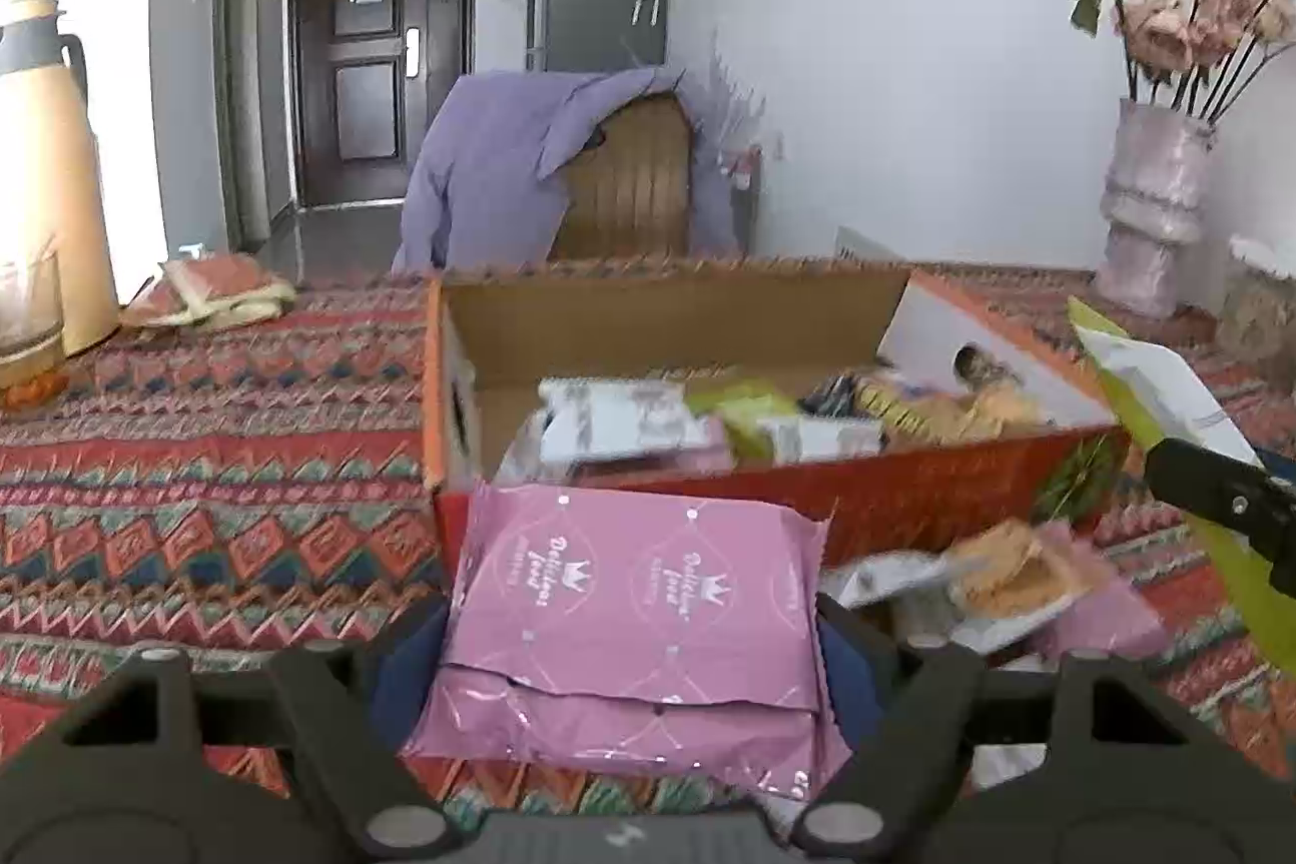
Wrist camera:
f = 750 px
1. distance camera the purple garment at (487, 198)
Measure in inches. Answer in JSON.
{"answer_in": 46.3}
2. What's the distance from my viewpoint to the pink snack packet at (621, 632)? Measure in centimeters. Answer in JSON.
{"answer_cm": 13.5}
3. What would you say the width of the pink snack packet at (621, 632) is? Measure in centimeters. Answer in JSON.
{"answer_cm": 6.9}
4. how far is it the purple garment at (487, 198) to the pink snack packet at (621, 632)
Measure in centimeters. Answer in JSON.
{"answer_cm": 114.3}
